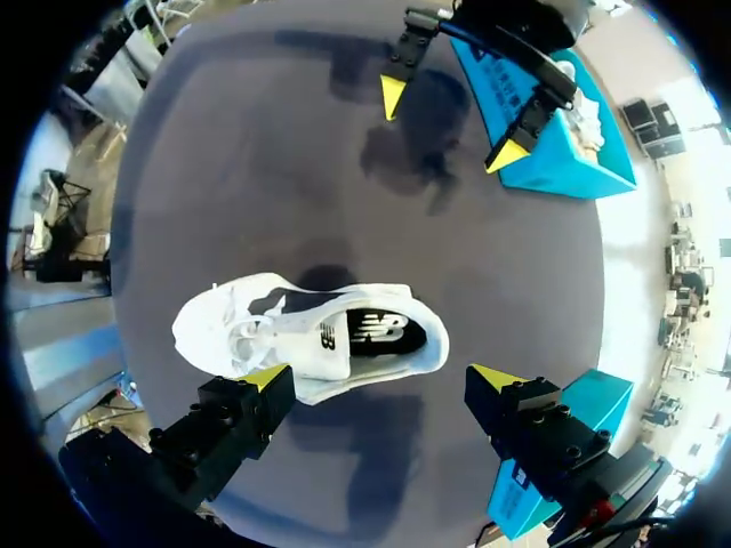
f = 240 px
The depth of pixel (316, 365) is 7 inches.
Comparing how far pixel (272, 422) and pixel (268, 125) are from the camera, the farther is pixel (268, 125).
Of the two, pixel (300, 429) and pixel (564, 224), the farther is pixel (564, 224).
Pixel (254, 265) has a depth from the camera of 10 inches.
